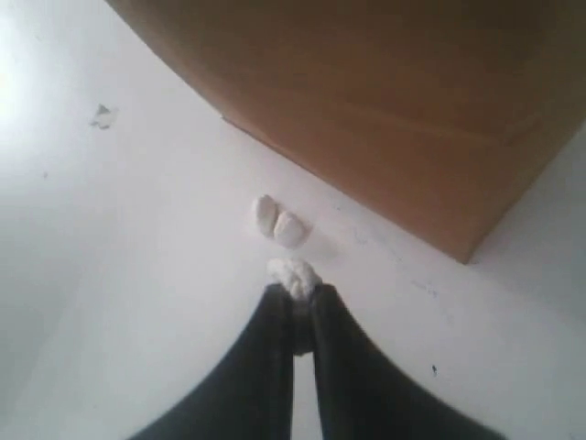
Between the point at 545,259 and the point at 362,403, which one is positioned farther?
the point at 545,259

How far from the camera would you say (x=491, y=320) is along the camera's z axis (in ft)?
0.865

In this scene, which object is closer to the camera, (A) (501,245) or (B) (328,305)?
(B) (328,305)

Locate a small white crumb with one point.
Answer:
(294, 275)

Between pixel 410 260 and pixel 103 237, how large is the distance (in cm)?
22.7

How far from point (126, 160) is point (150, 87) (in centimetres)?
7.1

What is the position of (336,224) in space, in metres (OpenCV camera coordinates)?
(0.031, 0.016, 0.308)

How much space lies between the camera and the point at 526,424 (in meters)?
0.241

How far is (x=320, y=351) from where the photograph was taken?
0.085 metres

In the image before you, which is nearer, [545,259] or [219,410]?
[219,410]

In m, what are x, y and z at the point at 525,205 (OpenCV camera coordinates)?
(0.145, 0.003, 0.283)

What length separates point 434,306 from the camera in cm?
27.4

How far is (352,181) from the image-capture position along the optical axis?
0.260 meters

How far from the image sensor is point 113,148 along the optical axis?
0.378 meters

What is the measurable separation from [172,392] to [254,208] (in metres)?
0.130

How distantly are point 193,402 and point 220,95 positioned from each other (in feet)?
0.641

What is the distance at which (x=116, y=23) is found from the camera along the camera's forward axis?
0.435 m

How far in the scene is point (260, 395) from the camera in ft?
0.230
